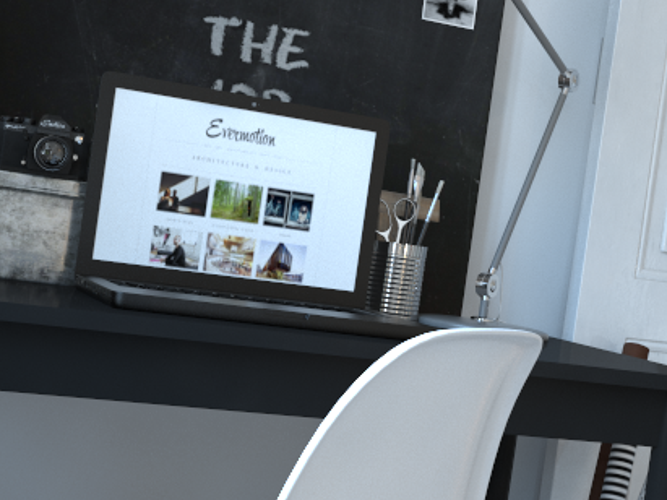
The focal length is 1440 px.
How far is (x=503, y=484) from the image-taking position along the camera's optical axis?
2.51m

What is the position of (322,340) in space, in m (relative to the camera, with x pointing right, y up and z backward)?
(-0.01, -0.11, -1.79)

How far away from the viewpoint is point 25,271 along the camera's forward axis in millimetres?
2076

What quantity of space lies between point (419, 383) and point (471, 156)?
56.0 inches

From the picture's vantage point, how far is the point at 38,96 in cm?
237

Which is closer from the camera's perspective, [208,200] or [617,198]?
[208,200]

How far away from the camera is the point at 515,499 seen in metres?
2.76

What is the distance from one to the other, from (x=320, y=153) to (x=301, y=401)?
0.48 meters

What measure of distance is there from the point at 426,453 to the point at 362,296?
0.94 m

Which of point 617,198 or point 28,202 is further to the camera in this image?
point 617,198

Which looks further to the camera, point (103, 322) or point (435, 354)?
point (103, 322)

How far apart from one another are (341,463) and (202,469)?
54.0 inches

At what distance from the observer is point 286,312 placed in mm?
1863

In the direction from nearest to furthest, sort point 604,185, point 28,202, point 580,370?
point 580,370 → point 28,202 → point 604,185

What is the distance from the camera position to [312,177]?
2188 mm

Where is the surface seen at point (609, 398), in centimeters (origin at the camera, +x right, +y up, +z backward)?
(39, -21, -199)

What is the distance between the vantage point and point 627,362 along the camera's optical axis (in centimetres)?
210

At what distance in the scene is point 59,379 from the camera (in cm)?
175

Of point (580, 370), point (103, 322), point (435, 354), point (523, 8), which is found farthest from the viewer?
point (523, 8)

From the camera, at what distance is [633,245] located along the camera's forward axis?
8.63 ft

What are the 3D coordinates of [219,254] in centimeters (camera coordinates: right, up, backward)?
(-17, -1, -215)

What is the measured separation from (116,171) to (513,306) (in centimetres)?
94

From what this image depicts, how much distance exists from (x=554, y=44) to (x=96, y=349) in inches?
51.5
